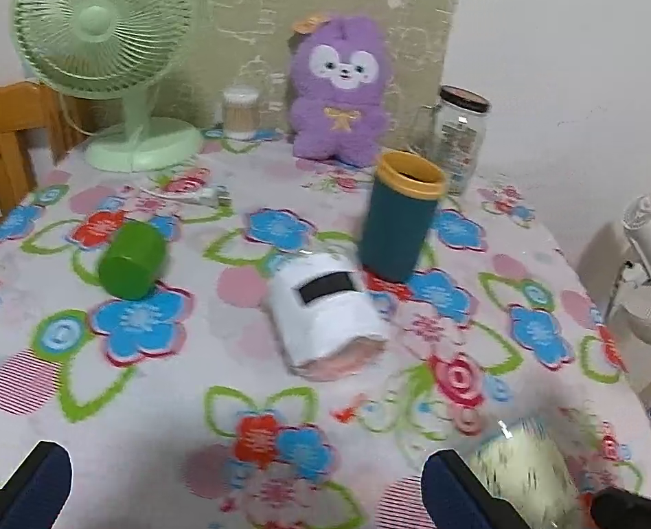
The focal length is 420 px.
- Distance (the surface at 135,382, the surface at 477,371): 0.269 metres
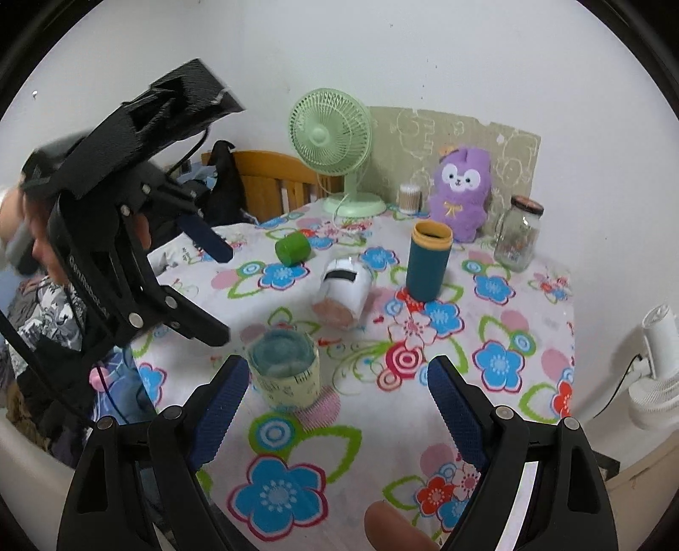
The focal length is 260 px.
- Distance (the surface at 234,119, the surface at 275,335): 1.167 metres
